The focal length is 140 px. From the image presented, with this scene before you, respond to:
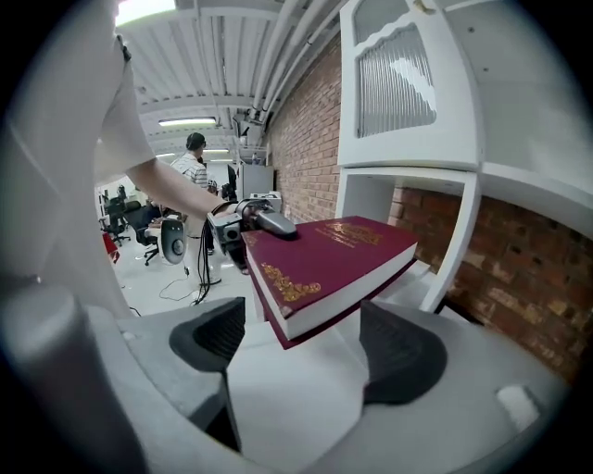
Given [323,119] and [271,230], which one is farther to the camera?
[323,119]

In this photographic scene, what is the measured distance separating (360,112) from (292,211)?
4.498 feet

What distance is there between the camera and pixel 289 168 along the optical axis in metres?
1.604

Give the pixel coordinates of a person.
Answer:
[195,168]

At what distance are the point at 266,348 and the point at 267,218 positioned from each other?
39.8 centimetres

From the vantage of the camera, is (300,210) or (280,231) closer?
(280,231)

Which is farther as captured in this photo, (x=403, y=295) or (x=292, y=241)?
(x=403, y=295)

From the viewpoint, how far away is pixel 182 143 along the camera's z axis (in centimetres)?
296.7

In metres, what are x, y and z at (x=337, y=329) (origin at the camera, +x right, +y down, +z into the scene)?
(0.129, 0.325, 0.419)

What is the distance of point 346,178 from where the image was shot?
336mm

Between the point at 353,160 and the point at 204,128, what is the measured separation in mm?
4544

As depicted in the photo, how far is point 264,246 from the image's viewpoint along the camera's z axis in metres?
0.148

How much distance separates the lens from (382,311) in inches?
2.51

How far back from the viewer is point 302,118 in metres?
1.177

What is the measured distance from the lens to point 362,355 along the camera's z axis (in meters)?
0.321

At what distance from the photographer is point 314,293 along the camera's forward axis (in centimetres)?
8.9

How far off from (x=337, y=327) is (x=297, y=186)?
1286mm

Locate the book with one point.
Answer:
[325,259]

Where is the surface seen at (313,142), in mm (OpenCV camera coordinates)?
(113, -762, 1042)
